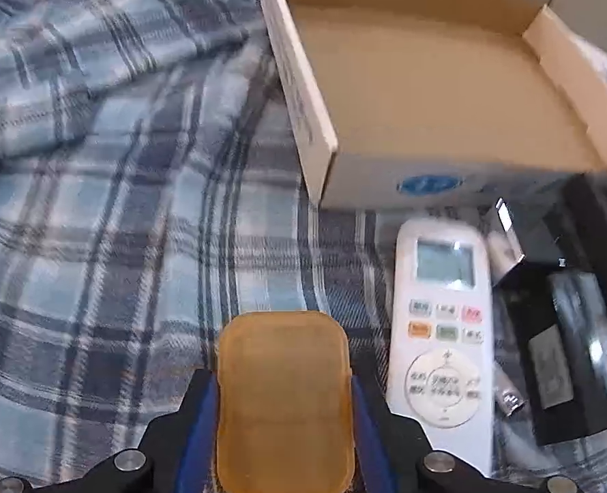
<question>From the camera, how far is the spot at pixel (597, 74) (centimeters)? A rough figure will do.</question>
<answer>24 centimetres</answer>
<question>From the camera, how far is the spot at pixel (414, 24) (centimeters)? A rough figure will do.</question>
<answer>28 centimetres</answer>
<question>From the camera, how far is the spot at pixel (500, 274) (centimeters)? A rough figure will do.</question>
<answer>16 centimetres</answer>
<question>From the camera, how far is the spot at pixel (246, 262) (centimeters)? A rough figure will do.</question>
<answer>17 centimetres</answer>
<question>From the camera, how far is the spot at pixel (415, 5) (centimeters)? A rough figure will do.</question>
<answer>27 centimetres</answer>
<question>From the camera, how far is the spot at pixel (520, 186) (centimeters)? A rough figure will do.</question>
<answer>18 centimetres</answer>
